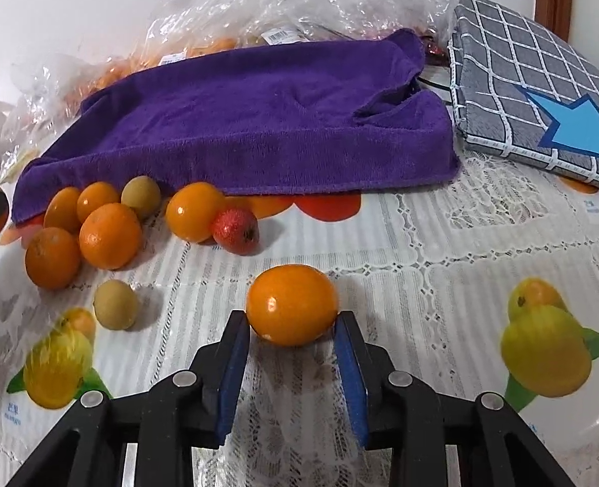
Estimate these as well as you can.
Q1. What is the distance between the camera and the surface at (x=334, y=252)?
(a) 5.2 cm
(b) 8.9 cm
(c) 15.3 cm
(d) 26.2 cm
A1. c

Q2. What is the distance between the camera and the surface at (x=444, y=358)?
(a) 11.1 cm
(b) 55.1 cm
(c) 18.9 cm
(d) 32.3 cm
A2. a

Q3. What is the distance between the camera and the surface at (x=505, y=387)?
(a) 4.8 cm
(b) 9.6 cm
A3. b

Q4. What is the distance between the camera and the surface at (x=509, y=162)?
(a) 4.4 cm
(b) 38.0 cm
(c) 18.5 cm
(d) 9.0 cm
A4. c

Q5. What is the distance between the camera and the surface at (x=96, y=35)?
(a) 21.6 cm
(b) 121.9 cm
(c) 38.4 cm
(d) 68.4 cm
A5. c

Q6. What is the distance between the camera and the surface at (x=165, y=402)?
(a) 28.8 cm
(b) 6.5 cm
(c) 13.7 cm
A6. b

